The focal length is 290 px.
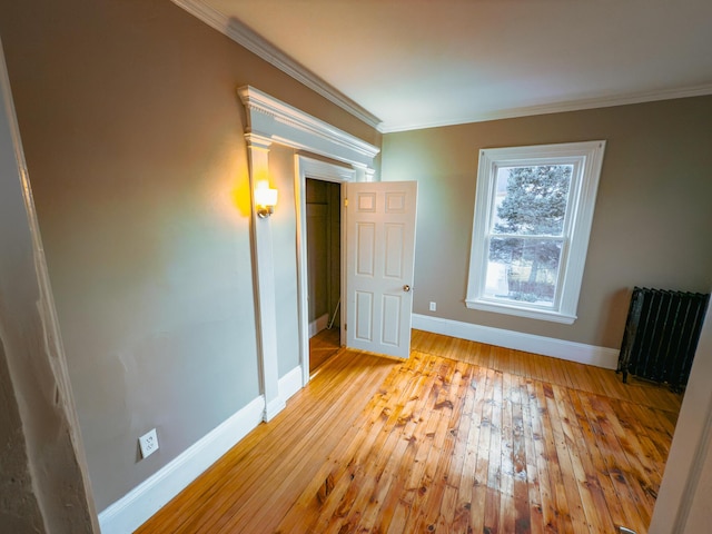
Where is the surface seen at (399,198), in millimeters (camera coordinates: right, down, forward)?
(429, -667, 2855)

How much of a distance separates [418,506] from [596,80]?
10.8 ft

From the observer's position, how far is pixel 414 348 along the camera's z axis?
11.3 ft

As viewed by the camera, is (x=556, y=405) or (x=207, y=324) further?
(x=556, y=405)

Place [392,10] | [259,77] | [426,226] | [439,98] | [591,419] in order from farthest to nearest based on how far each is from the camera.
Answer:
[426,226] → [439,98] → [591,419] → [259,77] → [392,10]

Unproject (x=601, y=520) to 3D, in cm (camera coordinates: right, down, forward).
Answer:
(132, 136, 157)

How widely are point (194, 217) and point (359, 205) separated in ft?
5.60

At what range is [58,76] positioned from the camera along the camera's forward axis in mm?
1117

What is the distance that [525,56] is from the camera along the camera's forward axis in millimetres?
1990

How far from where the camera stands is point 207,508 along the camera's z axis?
162 cm

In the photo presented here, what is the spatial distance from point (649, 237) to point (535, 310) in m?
1.17

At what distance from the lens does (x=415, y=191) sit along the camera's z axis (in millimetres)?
2781

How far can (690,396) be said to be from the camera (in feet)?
2.36

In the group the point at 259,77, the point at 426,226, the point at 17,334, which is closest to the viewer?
the point at 17,334

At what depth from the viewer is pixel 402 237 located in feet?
9.55

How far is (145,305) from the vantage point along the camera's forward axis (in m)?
1.46

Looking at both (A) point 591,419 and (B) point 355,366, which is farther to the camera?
(B) point 355,366

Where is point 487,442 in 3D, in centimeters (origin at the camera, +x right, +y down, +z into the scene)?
(94, 124, 208)

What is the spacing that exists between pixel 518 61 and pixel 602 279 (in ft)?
7.26

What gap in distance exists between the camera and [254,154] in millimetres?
1870

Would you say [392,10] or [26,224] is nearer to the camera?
[26,224]

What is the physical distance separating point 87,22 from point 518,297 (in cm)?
391

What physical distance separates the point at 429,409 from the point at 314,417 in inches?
37.1
